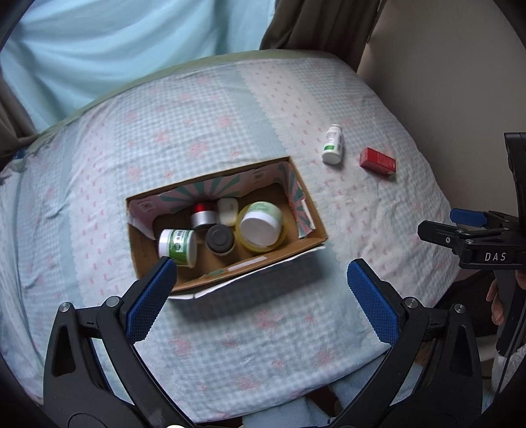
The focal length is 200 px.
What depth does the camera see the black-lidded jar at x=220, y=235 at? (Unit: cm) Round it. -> ~34 centimeters
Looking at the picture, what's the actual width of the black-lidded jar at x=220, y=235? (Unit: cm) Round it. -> ~5 centimeters
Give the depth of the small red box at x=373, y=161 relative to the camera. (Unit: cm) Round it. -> ~45 centimeters
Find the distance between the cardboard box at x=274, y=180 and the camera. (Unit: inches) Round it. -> ~17 inches
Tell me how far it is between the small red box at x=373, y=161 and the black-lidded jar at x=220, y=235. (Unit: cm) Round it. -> ~40 centimeters
